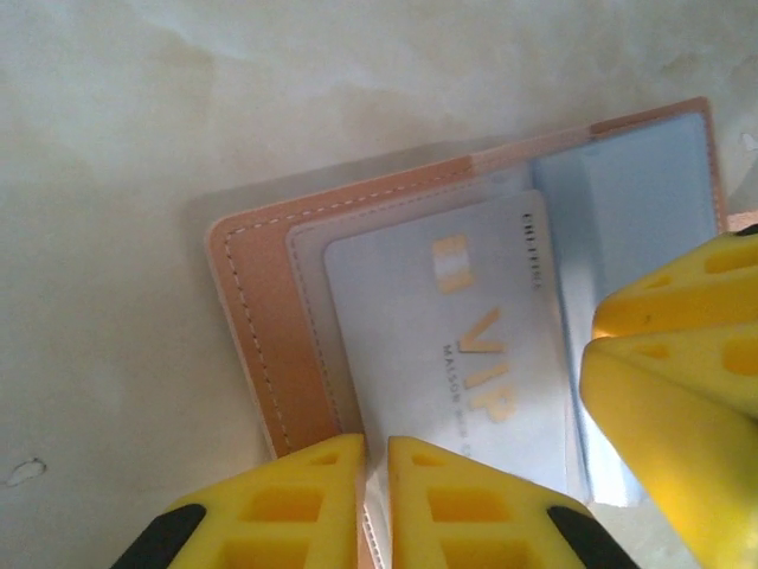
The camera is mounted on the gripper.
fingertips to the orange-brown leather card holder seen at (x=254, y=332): 4 cm
